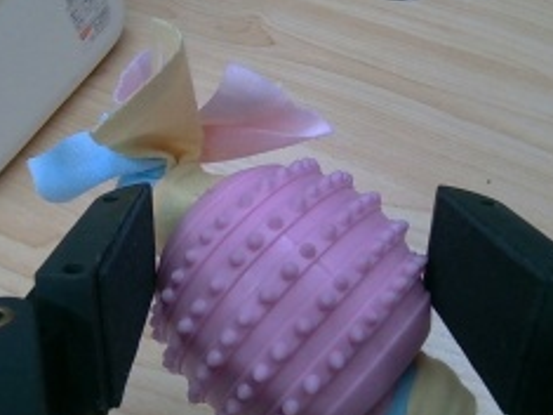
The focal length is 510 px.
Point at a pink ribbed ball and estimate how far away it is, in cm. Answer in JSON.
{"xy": [290, 310], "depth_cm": 8.0}
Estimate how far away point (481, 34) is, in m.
0.295
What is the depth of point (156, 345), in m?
0.218
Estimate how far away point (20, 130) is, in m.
0.259
